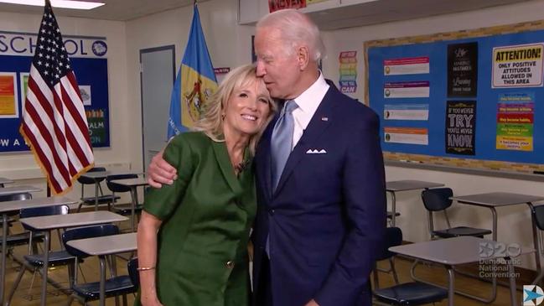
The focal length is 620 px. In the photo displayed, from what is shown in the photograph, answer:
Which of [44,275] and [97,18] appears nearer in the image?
[44,275]

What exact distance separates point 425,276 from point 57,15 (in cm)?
588

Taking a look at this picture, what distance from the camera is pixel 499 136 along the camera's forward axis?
17.0 feet

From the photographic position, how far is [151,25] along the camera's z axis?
325 inches

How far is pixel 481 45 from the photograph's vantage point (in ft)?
17.3

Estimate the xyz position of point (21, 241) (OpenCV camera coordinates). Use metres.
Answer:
(-1.97, 0.69, 4.85)

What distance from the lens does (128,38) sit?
29.0 feet

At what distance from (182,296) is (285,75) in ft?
2.36

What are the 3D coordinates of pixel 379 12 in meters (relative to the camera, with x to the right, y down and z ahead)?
(0.96, -1.26, 5.53)

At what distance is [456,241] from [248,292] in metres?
1.88

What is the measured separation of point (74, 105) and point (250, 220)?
174 inches

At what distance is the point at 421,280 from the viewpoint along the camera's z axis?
5094 mm

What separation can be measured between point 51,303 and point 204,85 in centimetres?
284

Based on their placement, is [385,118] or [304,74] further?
[385,118]

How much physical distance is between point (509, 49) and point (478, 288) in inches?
76.5

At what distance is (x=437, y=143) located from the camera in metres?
5.74

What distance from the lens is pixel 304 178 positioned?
160 centimetres

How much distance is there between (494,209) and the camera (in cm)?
466

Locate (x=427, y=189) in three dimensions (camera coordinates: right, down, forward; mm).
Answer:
(1319, 312, 5211)

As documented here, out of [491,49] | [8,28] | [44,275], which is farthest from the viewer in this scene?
[8,28]

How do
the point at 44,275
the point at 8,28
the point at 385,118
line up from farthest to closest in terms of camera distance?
the point at 8,28, the point at 385,118, the point at 44,275

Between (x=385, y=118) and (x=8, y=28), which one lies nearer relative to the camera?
(x=385, y=118)

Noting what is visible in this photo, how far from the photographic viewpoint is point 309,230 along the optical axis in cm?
164
